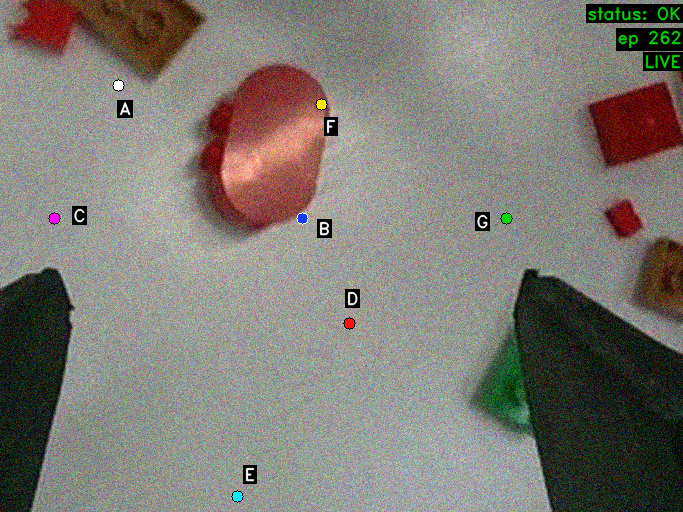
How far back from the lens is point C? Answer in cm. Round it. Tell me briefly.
Point C is at a depth of 35cm.
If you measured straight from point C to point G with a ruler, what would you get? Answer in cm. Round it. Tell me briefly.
The Euclidean distance from point C to point G measures 19cm.
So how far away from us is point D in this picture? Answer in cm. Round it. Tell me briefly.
Point D lies at roughly 39cm from the camera.
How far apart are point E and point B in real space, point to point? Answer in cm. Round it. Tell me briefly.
The 3D distance between point E and point B comes to 11cm.
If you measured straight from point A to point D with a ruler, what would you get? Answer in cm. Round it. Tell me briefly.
The estimated distance from point D to point A is 14cm.
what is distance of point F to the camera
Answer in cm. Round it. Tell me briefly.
The distance from the camera to point F is 36cm.
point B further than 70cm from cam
nope
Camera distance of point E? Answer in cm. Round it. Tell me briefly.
Seen from the camera, point E lies at a depth of 37cm.
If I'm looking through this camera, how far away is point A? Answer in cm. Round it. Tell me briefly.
Point A lies at roughly 36cm from the camera.
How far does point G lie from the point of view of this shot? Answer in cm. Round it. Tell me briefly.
Relative to the camera, point G sits at a depth of 41cm.
